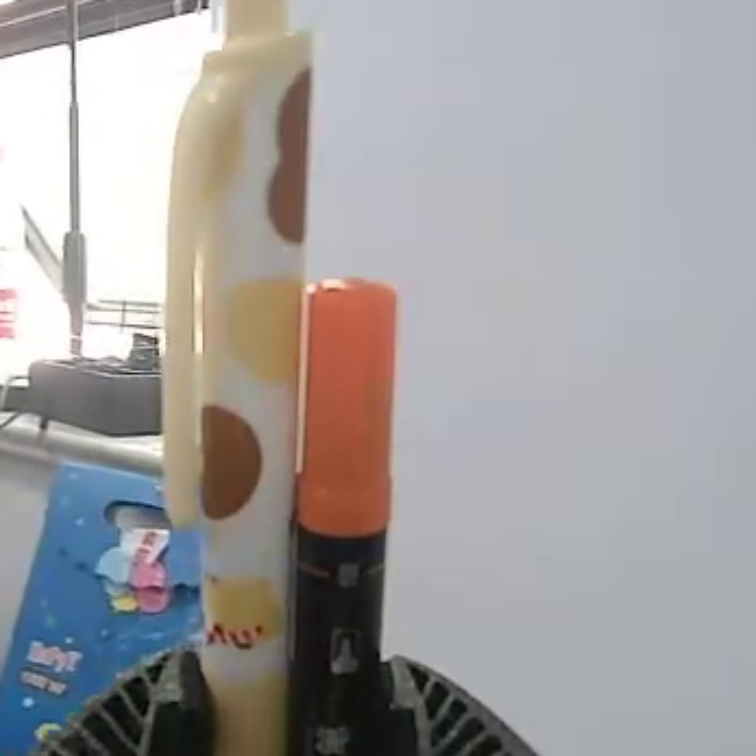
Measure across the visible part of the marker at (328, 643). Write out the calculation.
Physical size ≈ 1.1 cm
Endpoints: (294, 642), (379, 645)
Size in the image = √((379 − 294)² + (645 − 642)²) = 85 px
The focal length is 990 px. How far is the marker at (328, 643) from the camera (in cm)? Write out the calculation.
Depth = focal length × physical size ÷ size in the image = 990 × 1.1 ÷ 85 = 12.8 cm
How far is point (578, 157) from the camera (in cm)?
54.4
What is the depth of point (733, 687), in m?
0.501
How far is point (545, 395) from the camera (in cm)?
56.3
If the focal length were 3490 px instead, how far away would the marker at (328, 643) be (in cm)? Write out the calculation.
Depth = focal length × physical size ÷ size in the image = 3490 × 1.1 ÷ 85 = 45.2 cm
